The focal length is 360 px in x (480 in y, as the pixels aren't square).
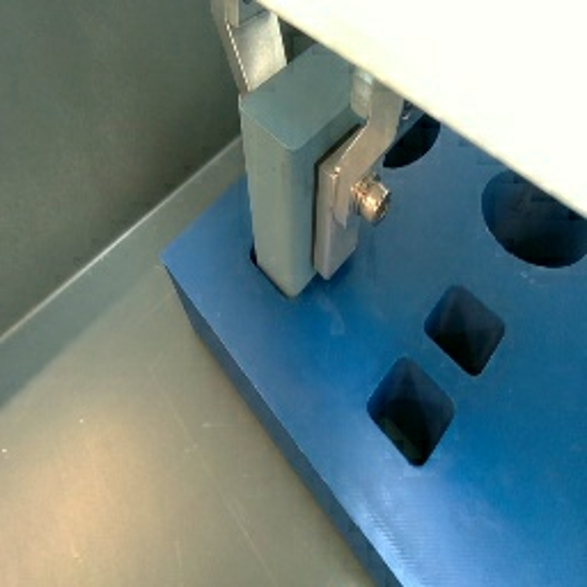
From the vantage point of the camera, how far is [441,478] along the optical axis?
0.107 meters

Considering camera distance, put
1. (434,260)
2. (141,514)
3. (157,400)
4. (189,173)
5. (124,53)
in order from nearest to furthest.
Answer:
(434,260)
(141,514)
(157,400)
(124,53)
(189,173)

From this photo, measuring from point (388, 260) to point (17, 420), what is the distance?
0.198m

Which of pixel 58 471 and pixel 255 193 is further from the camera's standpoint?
pixel 58 471

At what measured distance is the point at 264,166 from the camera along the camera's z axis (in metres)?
0.110

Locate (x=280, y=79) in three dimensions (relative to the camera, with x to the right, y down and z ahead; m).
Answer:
(-0.002, -0.050, 0.110)

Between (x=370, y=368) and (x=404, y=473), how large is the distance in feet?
0.092

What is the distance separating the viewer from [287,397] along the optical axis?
0.410ft

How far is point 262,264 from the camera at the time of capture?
14.6cm

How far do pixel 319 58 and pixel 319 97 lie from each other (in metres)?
0.015

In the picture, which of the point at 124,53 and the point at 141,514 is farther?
the point at 124,53

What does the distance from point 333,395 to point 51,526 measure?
0.468 ft

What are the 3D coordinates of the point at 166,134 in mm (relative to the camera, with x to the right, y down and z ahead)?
(-80, -79, 235)

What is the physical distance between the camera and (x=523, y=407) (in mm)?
114

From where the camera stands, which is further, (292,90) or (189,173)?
(189,173)

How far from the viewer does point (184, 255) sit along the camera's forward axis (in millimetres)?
159

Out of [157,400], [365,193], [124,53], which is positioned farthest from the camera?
[124,53]

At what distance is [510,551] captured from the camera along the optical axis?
9.8 cm

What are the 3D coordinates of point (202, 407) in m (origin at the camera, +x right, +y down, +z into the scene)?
(-0.043, 0.043, 0.182)

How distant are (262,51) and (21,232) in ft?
0.560

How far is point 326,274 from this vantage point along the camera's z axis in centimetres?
13.3

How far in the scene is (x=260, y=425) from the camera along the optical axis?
17.5 centimetres

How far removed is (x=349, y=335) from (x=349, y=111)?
59 mm
